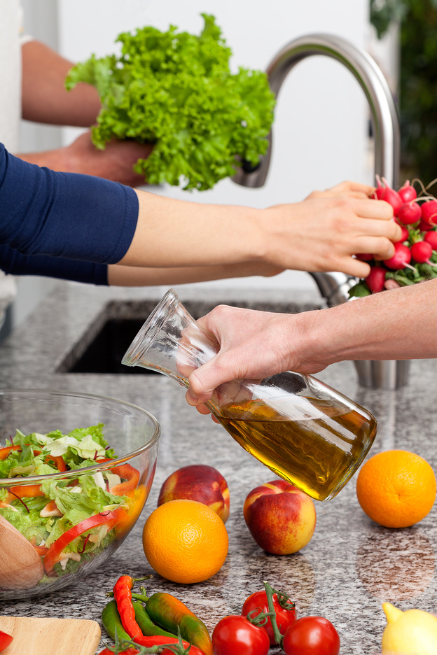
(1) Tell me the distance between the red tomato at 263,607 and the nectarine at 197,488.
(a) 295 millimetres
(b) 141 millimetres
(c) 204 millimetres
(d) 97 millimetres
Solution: c
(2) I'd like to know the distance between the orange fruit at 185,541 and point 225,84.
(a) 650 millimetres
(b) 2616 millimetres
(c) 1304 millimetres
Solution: a
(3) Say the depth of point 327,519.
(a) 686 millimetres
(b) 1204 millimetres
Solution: b
